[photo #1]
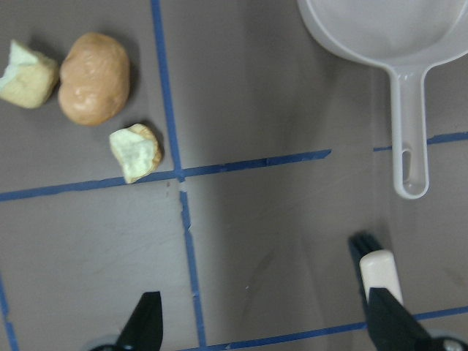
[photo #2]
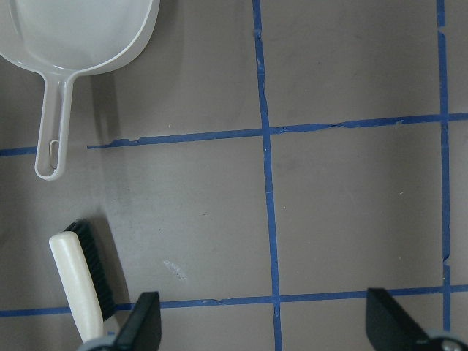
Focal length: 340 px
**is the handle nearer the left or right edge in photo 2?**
Left

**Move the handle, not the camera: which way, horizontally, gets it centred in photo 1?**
Left

